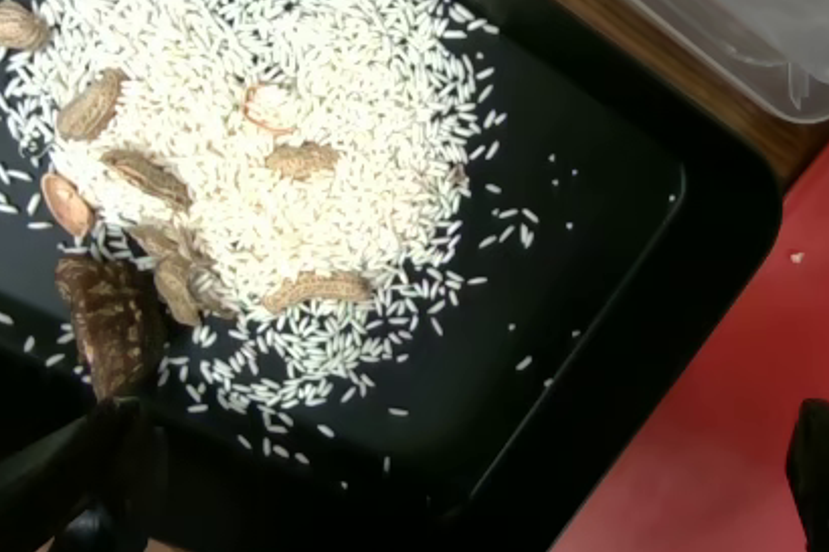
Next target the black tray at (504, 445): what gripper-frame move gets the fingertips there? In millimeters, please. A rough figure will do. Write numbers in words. Right: eleven millimetres, then down: one hundred sixteen millimetres, then forward: one hundred eight millimetres
